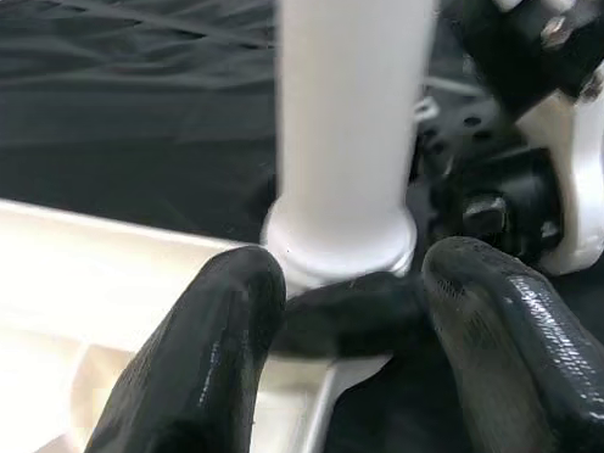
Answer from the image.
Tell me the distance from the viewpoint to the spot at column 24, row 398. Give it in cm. ~19.1 centimeters.
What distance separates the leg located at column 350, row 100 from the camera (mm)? ~141 millimeters.
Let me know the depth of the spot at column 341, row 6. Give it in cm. ~12.7 centimeters.
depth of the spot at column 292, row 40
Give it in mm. ~140 millimeters.
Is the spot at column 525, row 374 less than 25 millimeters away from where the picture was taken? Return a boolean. False
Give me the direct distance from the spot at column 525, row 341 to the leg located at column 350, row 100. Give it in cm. ~9.5 centimeters.
